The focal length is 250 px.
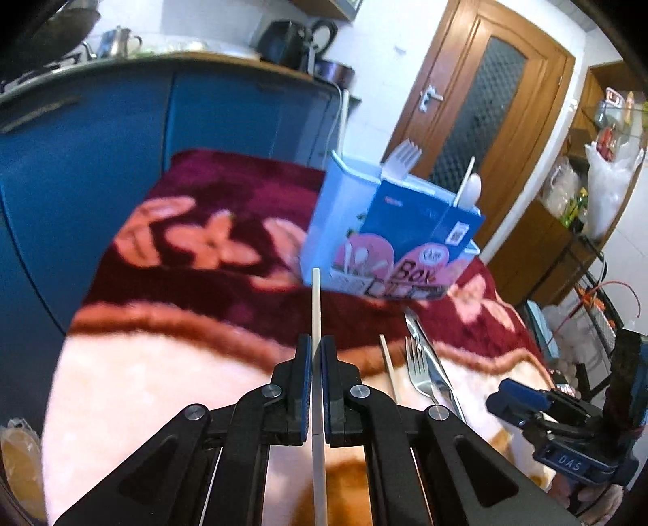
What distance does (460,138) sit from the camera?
1.102 m

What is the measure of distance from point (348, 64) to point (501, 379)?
1668mm

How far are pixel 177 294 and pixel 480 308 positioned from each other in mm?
360

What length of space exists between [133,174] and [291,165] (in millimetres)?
339

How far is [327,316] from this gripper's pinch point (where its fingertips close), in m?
0.080

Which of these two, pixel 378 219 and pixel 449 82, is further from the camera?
pixel 449 82

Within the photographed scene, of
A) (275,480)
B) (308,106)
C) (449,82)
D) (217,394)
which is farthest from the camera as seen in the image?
(449,82)

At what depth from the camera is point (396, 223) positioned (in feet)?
0.623

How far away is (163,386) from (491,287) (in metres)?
0.489

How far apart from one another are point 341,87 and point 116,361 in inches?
58.30

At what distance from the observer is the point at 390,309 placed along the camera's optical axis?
0.794ft

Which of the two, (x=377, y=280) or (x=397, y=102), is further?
(x=397, y=102)

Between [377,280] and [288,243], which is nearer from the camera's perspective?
[377,280]

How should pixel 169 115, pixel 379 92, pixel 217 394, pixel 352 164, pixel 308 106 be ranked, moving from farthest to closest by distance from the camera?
pixel 379 92 → pixel 308 106 → pixel 169 115 → pixel 352 164 → pixel 217 394

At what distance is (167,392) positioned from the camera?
4.87 inches

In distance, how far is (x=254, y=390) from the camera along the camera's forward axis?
0.078 metres

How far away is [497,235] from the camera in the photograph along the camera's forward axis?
127.8 cm

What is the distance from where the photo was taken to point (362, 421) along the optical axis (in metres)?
0.069

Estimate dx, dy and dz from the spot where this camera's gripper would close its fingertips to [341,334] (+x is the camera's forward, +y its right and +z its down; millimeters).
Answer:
(70, 19, 12)

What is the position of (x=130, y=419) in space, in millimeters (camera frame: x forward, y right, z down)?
(100, -114, 86)

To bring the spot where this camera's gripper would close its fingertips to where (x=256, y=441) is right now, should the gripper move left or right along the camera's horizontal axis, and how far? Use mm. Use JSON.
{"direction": "left", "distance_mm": 16}

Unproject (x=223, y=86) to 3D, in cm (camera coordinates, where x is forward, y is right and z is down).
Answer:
(44.8, -23.2, -46.6)

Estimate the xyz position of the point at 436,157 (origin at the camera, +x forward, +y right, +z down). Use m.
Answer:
(1.227, 0.693, -0.702)

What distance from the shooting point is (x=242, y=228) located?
10.34 inches

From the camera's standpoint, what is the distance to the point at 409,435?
64 mm

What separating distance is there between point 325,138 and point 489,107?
997 mm

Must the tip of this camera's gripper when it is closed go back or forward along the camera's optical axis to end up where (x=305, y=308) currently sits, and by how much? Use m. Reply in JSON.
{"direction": "forward", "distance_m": 0.079}
